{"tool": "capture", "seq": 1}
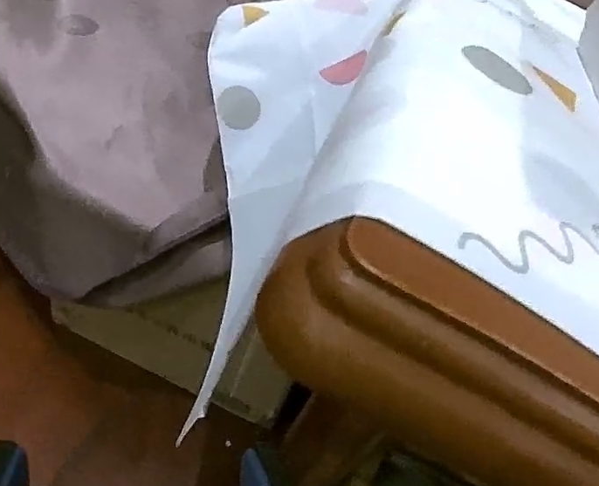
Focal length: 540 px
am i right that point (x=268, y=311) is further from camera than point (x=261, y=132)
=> no
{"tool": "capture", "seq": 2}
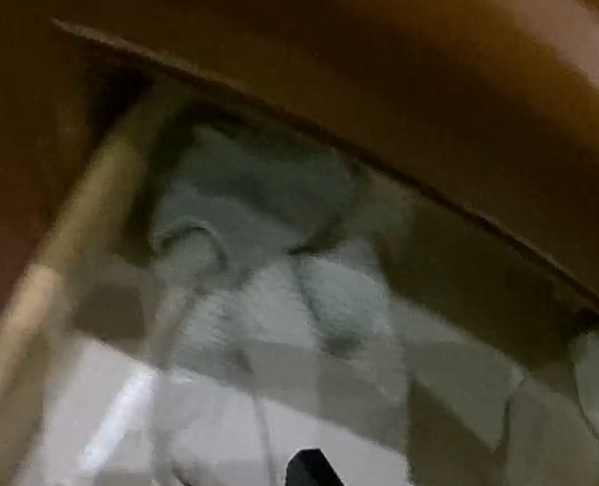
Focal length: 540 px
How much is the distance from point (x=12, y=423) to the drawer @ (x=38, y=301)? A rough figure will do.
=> approx. 6 cm
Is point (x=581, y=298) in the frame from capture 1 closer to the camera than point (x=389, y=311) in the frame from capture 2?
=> yes
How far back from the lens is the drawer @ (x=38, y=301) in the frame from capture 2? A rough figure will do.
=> approx. 16 cm
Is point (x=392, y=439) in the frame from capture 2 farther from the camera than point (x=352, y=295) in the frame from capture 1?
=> yes
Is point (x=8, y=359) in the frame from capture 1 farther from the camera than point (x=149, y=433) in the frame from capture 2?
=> yes
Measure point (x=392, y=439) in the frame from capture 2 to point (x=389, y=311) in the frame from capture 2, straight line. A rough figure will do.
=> approx. 6 cm
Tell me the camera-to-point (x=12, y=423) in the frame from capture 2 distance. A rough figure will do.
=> approx. 17 cm
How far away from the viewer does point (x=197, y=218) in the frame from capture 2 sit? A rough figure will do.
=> approx. 22 cm
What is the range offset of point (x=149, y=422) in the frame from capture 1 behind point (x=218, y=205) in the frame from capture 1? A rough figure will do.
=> approx. 14 cm
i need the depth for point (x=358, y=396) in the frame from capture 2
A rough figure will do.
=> approx. 25 cm
